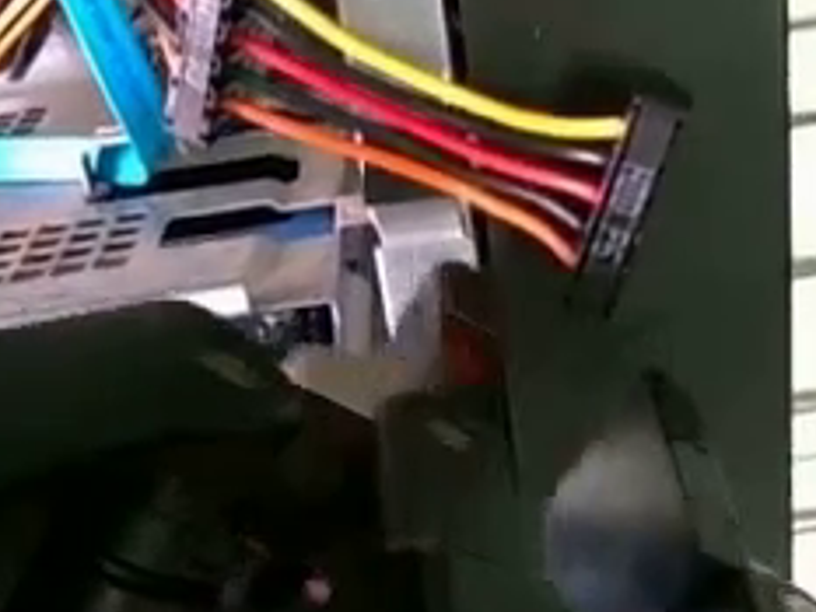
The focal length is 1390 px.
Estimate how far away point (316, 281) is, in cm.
20.0
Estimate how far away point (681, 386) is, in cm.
17.2
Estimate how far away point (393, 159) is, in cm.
15.3
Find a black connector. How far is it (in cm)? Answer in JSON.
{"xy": [656, 120], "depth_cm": 14.1}
